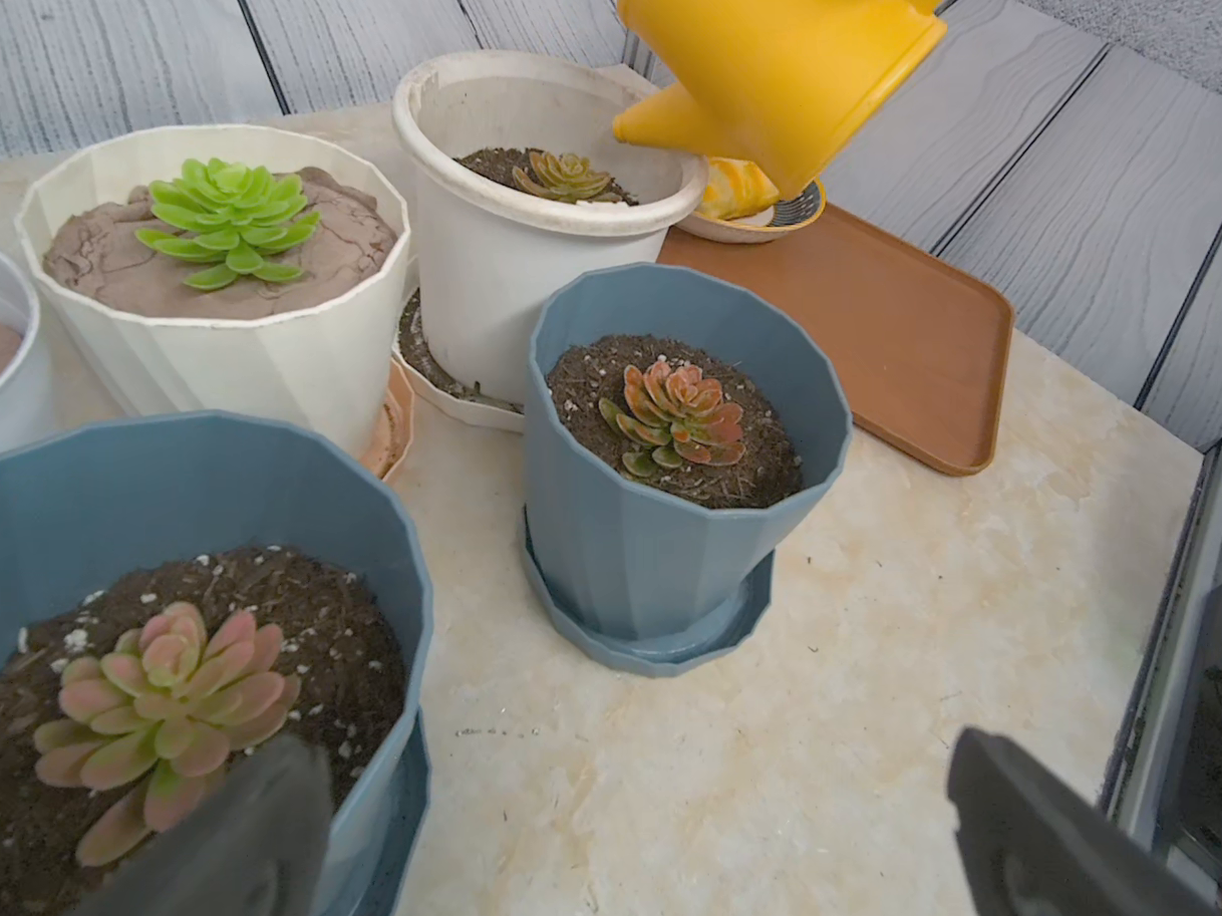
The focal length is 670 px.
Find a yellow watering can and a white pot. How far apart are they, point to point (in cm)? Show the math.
Yellow watering can: at (768, 38), depth ≈ 27.7 cm
White pot: at (517, 279), depth ≈ 33.6 cm
Difference across the image ≈ 14.1 cm
Depth difference = 33.6 - 27.7 = 5.9 cm
Total distance = √(difference across the image² + depth difference²) = √(14.1² + 5.9²) = 15.3 cm
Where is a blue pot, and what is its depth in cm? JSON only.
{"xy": [50, 550], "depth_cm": 19.2}
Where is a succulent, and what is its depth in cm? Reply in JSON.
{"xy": [562, 174], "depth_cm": 37.6}
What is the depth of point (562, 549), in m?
0.287
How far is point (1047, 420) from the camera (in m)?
0.541
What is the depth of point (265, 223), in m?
0.270
